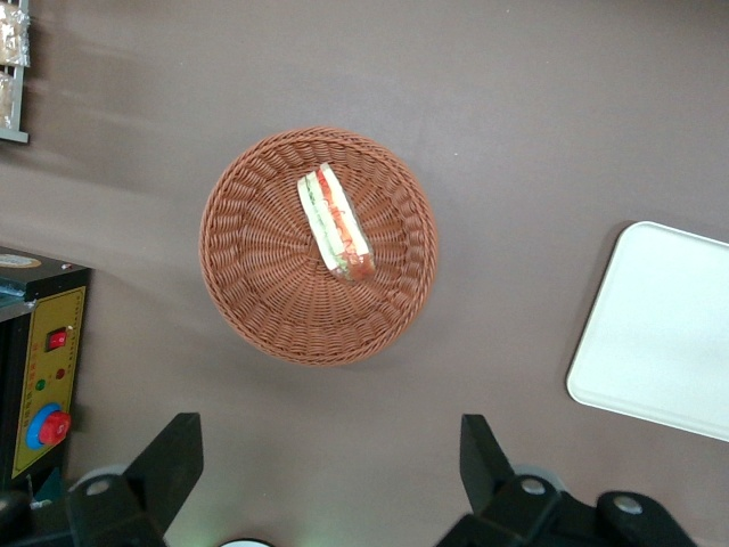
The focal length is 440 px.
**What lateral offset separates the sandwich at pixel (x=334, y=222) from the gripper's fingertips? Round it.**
Just about 2 cm left.

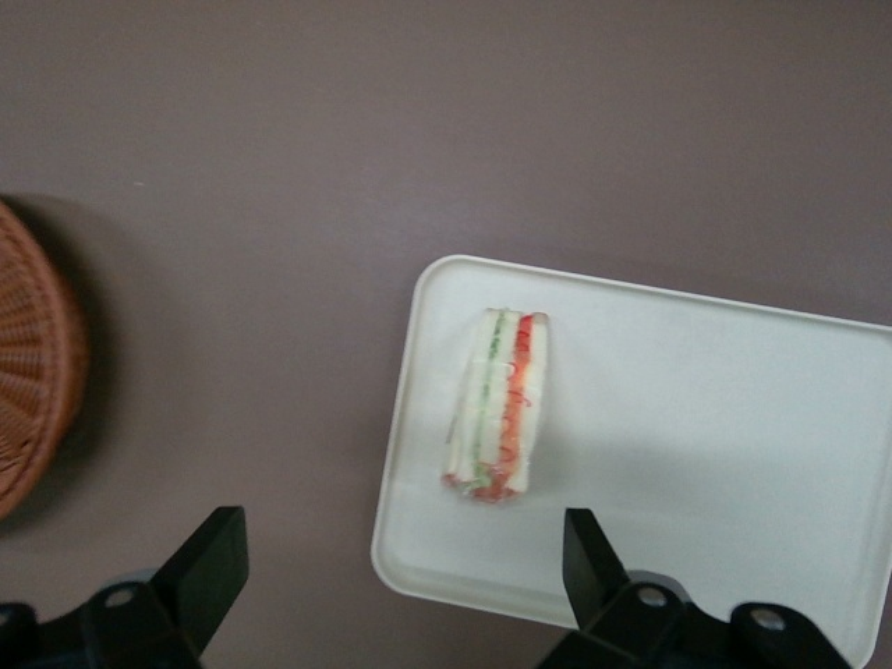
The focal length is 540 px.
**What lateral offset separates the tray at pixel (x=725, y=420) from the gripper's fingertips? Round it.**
Just about 22 cm right.

